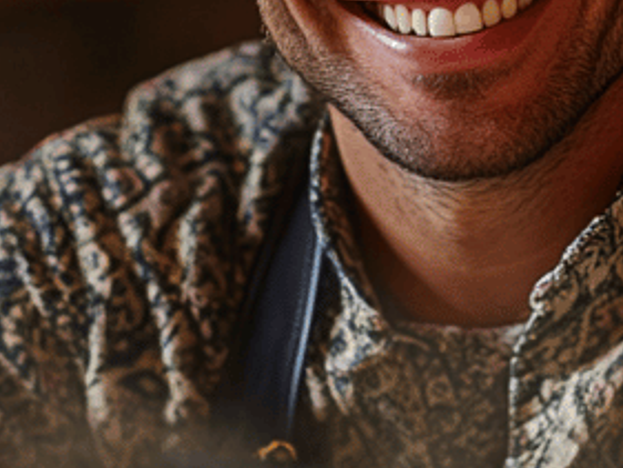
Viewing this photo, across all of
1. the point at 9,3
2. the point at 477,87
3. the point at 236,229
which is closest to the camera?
the point at 477,87

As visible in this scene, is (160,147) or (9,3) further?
(9,3)

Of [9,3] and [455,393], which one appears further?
[9,3]

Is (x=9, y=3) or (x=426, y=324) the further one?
(x=9, y=3)

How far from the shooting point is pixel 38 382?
1.52 meters

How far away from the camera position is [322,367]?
58.4 inches

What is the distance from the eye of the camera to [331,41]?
1408 millimetres

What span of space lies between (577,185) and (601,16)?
18 cm

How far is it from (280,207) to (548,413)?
1.20 ft

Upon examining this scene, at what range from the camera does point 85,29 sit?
157 inches

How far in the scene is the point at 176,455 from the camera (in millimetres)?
1482

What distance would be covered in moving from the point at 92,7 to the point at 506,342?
108 inches

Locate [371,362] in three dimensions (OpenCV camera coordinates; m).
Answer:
(0.06, 0.12, 1.44)

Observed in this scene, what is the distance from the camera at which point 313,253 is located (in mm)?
1513

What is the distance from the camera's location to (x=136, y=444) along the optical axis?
1.51m

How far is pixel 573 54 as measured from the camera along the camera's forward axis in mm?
1343

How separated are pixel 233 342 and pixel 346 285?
0.14m

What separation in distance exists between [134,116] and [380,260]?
0.32m

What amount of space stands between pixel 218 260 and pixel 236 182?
0.37ft

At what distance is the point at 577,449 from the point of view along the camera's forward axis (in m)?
1.37

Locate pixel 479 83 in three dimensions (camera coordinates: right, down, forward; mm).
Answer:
(151, -135, 1337)

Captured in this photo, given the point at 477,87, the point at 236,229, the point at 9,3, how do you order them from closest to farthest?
1. the point at 477,87
2. the point at 236,229
3. the point at 9,3

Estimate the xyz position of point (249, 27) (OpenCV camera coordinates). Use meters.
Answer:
(-0.18, -0.60, 4.42)
